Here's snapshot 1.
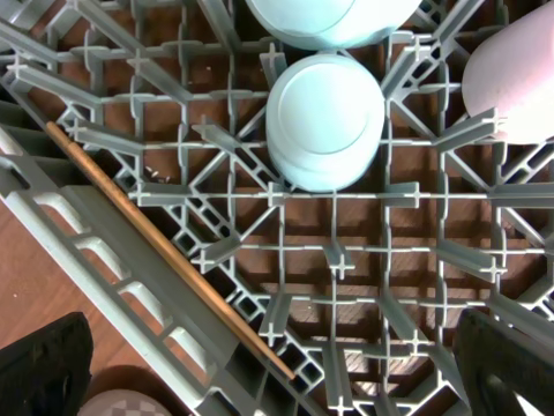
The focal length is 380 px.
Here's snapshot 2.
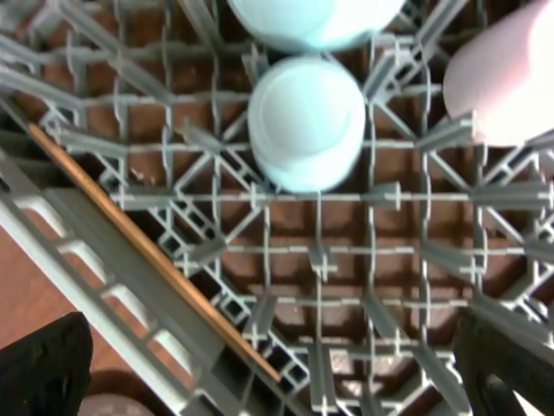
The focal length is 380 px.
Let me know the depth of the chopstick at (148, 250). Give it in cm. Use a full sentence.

The camera's distance to the chopstick at (148, 250) comes out to 27.1 cm.

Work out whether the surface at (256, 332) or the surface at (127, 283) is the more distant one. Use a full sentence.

As for the surface at (256, 332) and the surface at (127, 283), the farther away is the surface at (127, 283).

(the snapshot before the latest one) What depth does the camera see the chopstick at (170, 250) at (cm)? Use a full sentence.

The camera sees the chopstick at (170, 250) at a depth of 27.3 cm.

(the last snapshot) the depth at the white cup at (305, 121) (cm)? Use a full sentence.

The range from the camera to the white cup at (305, 121) is 18.0 cm.

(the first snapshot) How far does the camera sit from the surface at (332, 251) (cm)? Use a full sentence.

From the look of it, the surface at (332, 251) is 23.5 cm from the camera.

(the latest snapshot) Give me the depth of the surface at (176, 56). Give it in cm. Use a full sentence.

Seen from the camera, the surface at (176, 56) lies at a depth of 28.1 cm.

